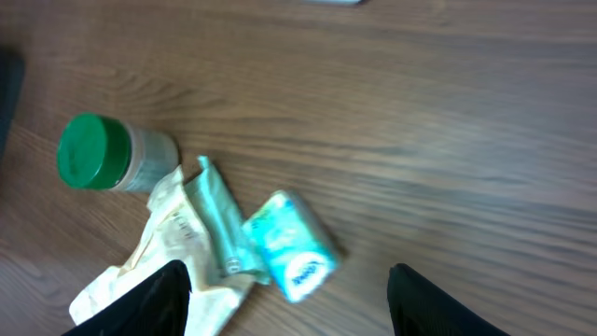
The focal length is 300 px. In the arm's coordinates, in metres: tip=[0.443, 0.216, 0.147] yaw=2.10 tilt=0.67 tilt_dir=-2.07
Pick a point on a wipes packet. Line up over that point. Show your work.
Wipes packet: at (283, 229)
Spot straight below the gripper: (370, 236)
Offset right in the picture ≈ -0.061 m
Offset up in the picture ≈ 0.006 m
Picture right, in the arm's axes = (cos(yaw), sin(yaw)) = (cos(2.10), sin(2.10)) = (-0.505, 0.863)
Picture up, in the arm's axes = (-sin(yaw), cos(yaw)) = (-0.863, -0.505)
Move = offset right · picture right + offset up · picture up = -0.061 · (-0.505, 0.863) + 0.006 · (-0.863, -0.505) = (0.026, -0.056) m
New position = tip + move = (0.443, 0.216) + (0.026, -0.056) = (0.469, 0.160) m
Distance to move = √(0.026² + (-0.056)²) = 0.062 m
Lined up to begin with (within 0.02 m)? 0.062 ≥ 0.02, so no
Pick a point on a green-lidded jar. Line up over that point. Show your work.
Green-lidded jar: at (115, 157)
Spot straight below the gripper: (370, 236)
Offset right in the picture ≈ -0.196 m
Offset up in the picture ≈ 0.063 m
Picture right, in the arm's axes = (cos(yaw), sin(yaw)) = (cos(2.10), sin(2.10)) = (-0.505, 0.863)
Picture up, in the arm's axes = (-sin(yaw), cos(yaw)) = (-0.863, -0.505)
Move = offset right · picture right + offset up · picture up = -0.196 · (-0.505, 0.863) + 0.063 · (-0.863, -0.505) = (0.045, -0.201) m
New position = tip + move = (0.443, 0.216) + (0.045, -0.201) = (0.488, 0.015) m
Distance to move = √(0.045² + (-0.201)²) = 0.206 m
Lined up to begin with (within 0.02 m)? 0.206 ≥ 0.02, so no
